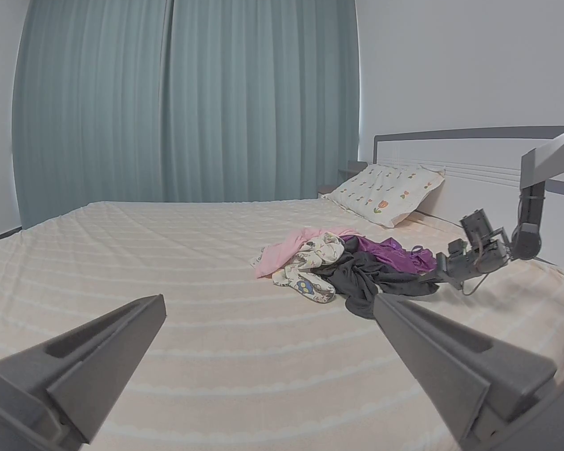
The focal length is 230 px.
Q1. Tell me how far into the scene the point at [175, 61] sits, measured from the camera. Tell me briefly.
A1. Estimated at 140 centimeters.

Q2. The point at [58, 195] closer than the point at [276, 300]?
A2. no

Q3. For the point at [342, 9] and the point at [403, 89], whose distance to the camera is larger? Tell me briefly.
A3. That's the point at [342, 9].

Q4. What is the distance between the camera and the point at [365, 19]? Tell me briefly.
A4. Roughly 135 centimeters.

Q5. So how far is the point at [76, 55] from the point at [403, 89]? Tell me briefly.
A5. Around 261 centimeters.

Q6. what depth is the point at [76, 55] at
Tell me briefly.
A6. 119 centimeters or so.

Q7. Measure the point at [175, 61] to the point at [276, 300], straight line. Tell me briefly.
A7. Around 186 centimeters, point to point.

